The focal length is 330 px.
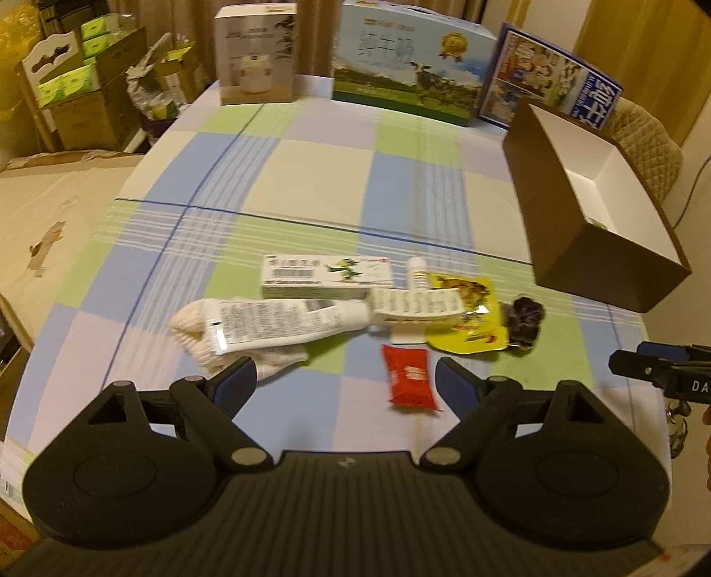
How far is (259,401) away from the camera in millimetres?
260

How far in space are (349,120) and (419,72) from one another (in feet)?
0.522

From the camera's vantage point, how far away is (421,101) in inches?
21.61

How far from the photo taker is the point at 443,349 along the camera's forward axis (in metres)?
0.303

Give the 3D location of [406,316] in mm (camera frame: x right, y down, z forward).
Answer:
(50, 29, 278)

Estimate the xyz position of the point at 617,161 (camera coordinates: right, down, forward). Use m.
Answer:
(0.540, -0.240, 0.466)

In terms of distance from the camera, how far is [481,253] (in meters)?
0.390

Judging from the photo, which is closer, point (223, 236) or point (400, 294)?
point (400, 294)

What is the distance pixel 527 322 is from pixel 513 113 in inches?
19.95

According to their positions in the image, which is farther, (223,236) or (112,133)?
(112,133)

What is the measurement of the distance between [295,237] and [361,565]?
13.88 inches

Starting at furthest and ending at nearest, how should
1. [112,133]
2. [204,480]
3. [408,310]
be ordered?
[112,133] → [408,310] → [204,480]

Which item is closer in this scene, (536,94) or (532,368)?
(532,368)

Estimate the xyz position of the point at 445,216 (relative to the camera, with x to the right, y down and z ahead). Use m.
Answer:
(0.129, -0.087, 0.419)

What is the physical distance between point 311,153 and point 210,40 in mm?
1383

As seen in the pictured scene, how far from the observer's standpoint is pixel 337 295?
0.319 m

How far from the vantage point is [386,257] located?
36.9 centimetres

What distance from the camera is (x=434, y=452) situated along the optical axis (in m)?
0.062

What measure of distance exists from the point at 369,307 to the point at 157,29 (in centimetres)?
177.7

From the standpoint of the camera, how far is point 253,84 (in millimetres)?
502

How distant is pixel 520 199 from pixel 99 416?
1.763 ft

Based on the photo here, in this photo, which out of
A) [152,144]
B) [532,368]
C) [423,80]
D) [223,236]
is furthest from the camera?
[152,144]

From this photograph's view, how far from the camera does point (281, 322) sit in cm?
26.0
